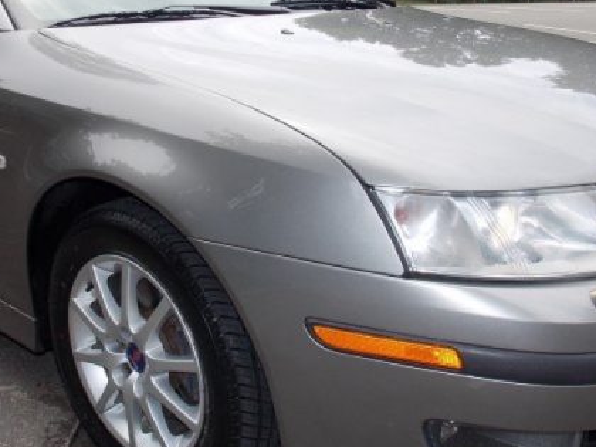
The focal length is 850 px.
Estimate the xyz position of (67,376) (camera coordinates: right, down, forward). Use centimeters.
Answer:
(-63, 42, 229)

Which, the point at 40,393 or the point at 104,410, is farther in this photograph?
the point at 40,393

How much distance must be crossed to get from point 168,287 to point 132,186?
0.78 ft

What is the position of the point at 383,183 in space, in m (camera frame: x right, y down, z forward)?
(0.16, -0.08, 1.62)

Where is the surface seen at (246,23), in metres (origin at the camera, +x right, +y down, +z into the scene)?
(-0.15, -0.59, 2.50)

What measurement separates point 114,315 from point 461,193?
943 mm

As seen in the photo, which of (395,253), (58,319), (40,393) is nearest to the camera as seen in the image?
(395,253)

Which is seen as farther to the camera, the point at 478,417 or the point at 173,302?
the point at 173,302

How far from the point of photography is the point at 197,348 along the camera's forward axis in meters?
1.86

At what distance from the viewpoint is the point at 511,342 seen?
1.55 m

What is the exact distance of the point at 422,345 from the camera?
158 cm

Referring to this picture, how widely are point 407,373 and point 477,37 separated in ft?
4.45

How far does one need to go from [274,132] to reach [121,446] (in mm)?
954

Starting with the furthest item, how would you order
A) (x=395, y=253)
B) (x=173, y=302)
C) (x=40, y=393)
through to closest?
(x=40, y=393) > (x=173, y=302) > (x=395, y=253)

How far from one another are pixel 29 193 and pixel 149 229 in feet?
1.58

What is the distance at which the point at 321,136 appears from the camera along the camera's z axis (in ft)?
5.62

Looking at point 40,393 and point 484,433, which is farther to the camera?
point 40,393

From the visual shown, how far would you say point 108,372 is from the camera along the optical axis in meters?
2.17

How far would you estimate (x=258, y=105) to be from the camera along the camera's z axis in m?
1.83

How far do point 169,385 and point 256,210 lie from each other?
1.87ft

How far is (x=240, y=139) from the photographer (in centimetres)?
175

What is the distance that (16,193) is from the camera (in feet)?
7.29

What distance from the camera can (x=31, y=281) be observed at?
2325 millimetres
